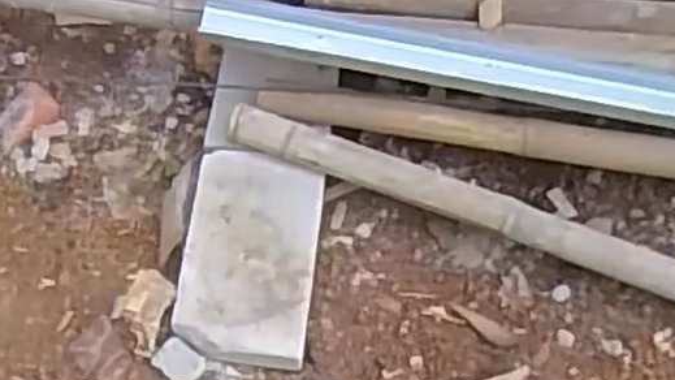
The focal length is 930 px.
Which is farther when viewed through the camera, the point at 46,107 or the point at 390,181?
the point at 46,107

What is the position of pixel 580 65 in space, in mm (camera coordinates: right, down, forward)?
(349, -180, 1368)

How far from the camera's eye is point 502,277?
57.11 inches

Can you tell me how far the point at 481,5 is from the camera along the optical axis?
4.903ft

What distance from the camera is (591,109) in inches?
53.89

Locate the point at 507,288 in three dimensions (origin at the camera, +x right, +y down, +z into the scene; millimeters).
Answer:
(258, 150, 1441)

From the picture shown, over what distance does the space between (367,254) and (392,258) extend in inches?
1.54

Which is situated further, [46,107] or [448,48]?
[46,107]

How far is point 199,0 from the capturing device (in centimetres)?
142.0

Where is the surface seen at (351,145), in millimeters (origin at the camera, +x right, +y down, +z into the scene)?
(21, -69, 1429)

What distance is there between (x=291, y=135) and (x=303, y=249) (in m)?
0.177

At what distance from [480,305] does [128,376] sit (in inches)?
21.36

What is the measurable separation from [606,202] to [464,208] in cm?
25.7

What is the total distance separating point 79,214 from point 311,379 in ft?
1.499

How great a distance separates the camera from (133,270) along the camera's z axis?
4.716 ft

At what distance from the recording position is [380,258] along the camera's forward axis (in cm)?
147.2

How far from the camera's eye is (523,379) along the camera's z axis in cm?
135.7

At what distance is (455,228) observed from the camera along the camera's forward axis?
1486 mm

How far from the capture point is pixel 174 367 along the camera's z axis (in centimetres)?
135.9

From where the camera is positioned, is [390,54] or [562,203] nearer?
[390,54]

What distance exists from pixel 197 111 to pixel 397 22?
37.3 cm
